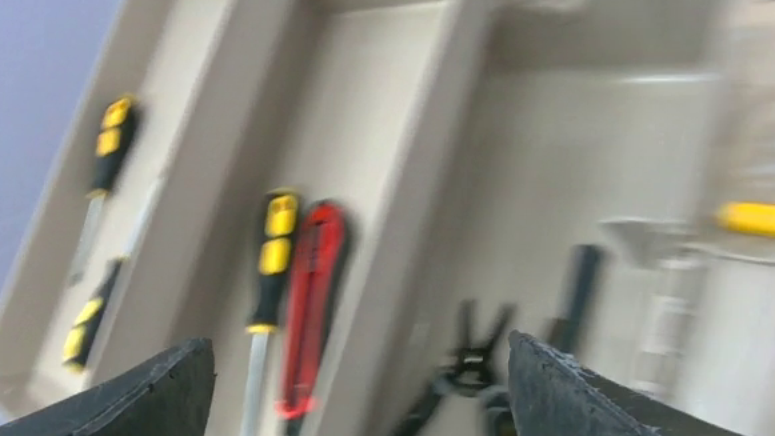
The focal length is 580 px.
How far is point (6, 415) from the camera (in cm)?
39.9
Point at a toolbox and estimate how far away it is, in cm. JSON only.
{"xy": [459, 100], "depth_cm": 36.6}
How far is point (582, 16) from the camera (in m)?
0.394
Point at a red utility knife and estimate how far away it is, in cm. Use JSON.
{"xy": [324, 227], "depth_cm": 38.5}
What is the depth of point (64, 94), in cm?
62.1
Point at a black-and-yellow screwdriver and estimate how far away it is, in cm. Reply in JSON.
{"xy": [86, 327], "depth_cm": 39.1}
